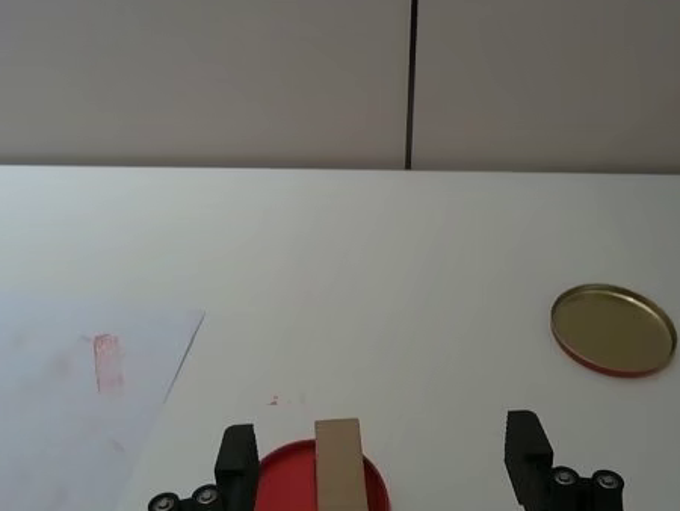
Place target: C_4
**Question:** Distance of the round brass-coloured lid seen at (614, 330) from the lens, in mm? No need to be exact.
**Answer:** 322

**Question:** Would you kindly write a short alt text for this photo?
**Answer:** Two black gripper fingers on either side of a white tabletop scene with a brown block, round lid-like objects and a marked sheet of paper.

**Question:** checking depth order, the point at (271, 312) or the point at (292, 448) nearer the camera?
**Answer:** point at (292, 448)

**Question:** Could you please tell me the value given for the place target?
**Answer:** The place target is C_4.

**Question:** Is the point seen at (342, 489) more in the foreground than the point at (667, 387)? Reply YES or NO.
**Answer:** YES

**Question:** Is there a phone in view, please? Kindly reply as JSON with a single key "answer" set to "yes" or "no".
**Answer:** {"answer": "no"}

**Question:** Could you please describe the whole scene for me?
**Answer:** The photo looks across a white surface towards a plain wall with a dark vertical line. A brown block rests on a round red object between two black gripper fingers at the bottom, and a shallow gold-coloured lid lies on the right. On the left is a sheet of white paper with a reddish mark on it.

